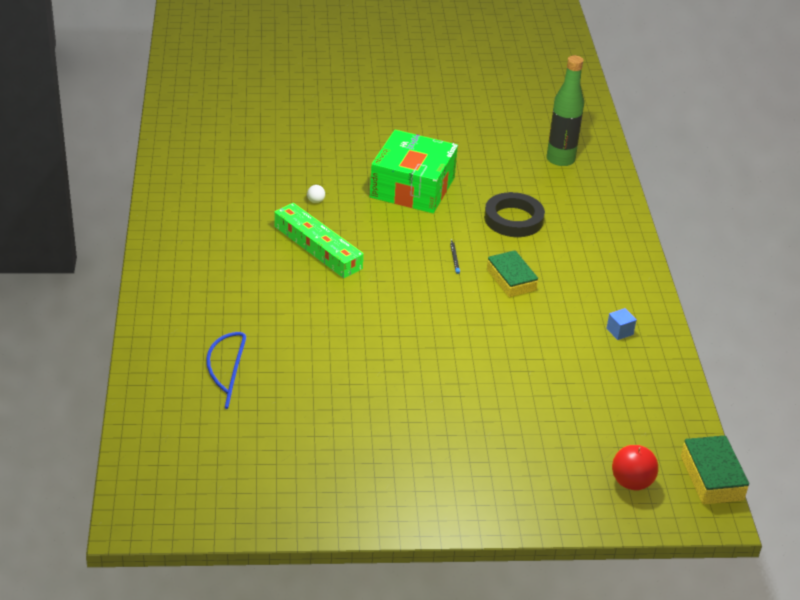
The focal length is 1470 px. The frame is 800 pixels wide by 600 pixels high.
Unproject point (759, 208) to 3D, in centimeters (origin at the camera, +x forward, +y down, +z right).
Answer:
(416.1, -25.8, 101.5)

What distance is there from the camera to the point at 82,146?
4.21 meters

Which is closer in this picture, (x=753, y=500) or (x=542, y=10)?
(x=753, y=500)

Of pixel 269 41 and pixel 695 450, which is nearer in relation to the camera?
pixel 695 450

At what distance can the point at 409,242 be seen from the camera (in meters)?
2.77

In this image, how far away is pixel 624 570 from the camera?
310.2 cm

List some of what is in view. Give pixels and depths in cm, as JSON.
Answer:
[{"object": "sponge", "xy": [714, 469], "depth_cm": 230.0}]

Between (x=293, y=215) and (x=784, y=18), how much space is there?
2.86 m

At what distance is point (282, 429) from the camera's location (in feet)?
7.78

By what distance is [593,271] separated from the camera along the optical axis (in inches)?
107.77

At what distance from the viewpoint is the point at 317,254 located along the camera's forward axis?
271.3 centimetres

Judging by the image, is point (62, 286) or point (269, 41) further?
point (62, 286)

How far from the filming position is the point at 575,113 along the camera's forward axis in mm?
2926

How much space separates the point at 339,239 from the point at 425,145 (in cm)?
30.8

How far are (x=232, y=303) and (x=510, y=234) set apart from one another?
1.833 ft

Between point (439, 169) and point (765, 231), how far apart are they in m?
1.56

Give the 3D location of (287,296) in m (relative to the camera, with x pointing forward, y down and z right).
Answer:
(2.631, -0.006, -0.201)

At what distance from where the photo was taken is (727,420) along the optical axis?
136.88 inches
